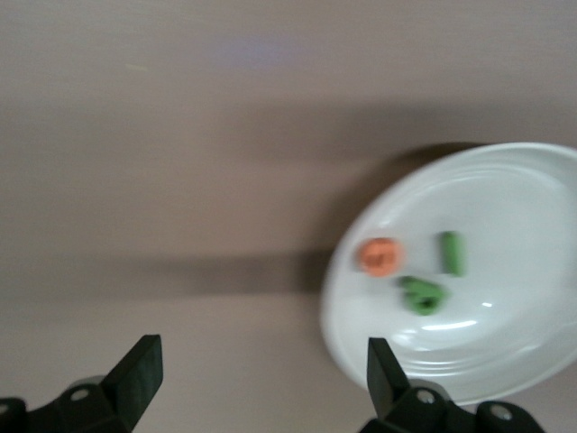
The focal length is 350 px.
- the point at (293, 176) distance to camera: 20.7 cm
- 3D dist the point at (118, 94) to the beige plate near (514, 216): 24.5 cm
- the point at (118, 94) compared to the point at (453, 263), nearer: the point at (118, 94)
